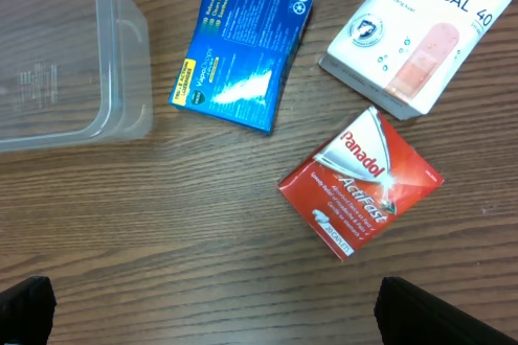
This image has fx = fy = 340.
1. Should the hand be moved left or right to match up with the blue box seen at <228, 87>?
Right.
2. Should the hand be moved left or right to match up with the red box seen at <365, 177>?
Right.
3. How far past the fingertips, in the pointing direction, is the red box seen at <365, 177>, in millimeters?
141 mm.
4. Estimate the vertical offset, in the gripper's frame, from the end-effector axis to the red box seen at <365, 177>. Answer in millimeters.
30 mm down.
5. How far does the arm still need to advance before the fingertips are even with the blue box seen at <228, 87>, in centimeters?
18 cm.
